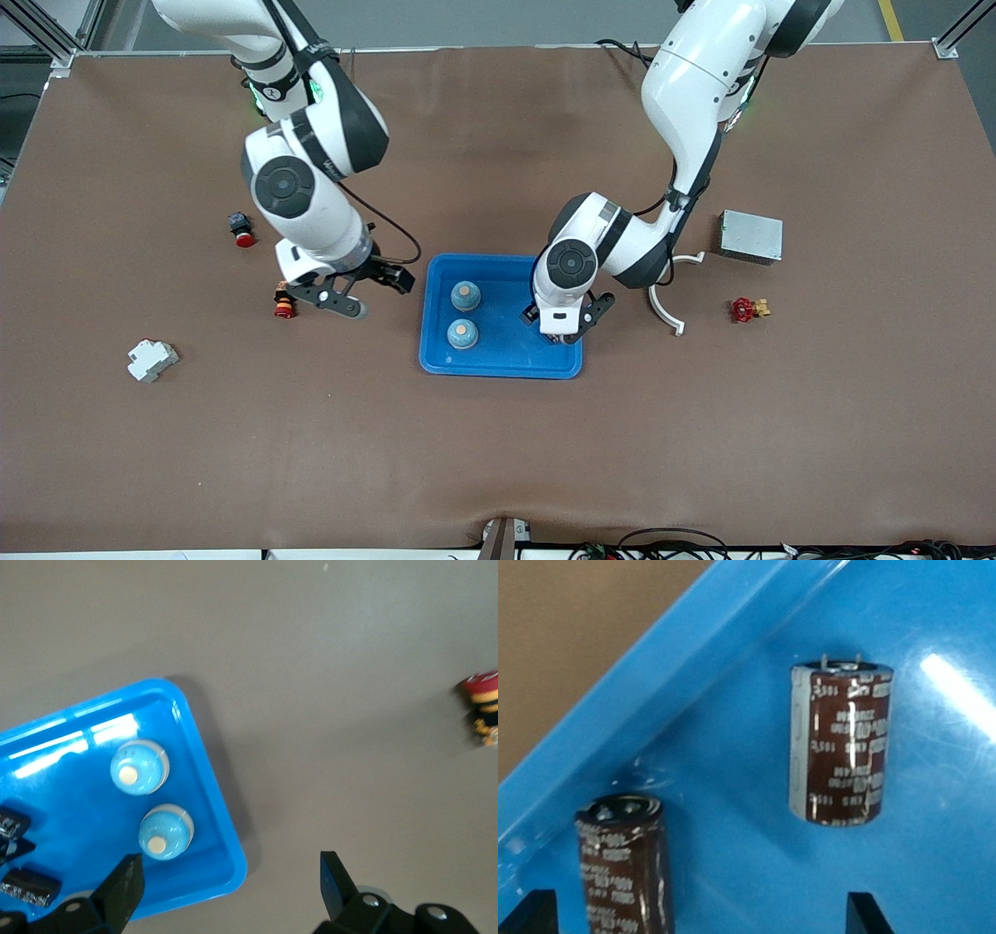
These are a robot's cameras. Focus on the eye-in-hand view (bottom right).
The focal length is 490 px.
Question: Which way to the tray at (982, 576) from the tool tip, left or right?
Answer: right

